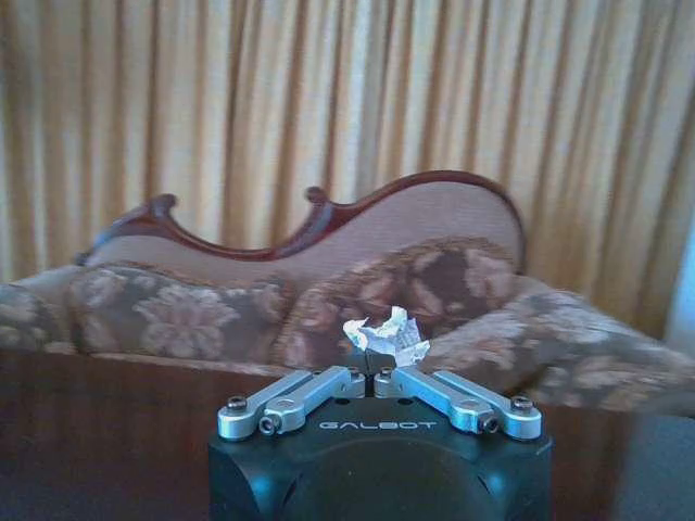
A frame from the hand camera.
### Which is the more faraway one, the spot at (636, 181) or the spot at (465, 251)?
The spot at (636, 181) is farther.

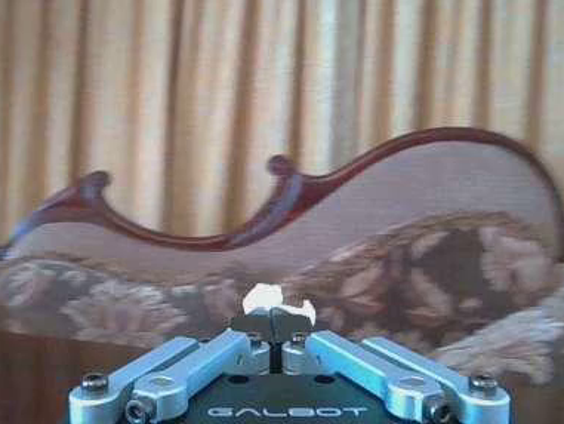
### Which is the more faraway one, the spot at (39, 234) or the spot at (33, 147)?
The spot at (33, 147) is farther.

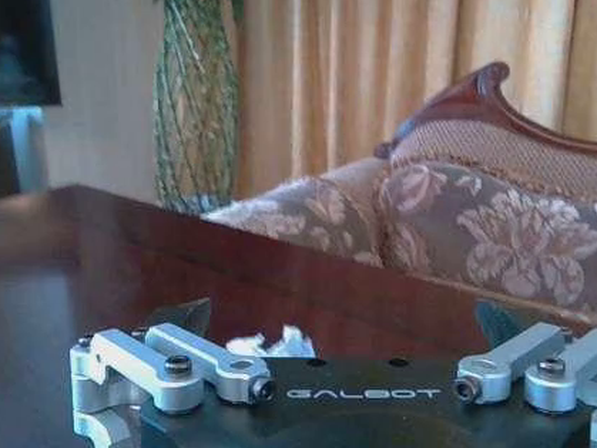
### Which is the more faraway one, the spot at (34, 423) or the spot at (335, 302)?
The spot at (335, 302) is farther.

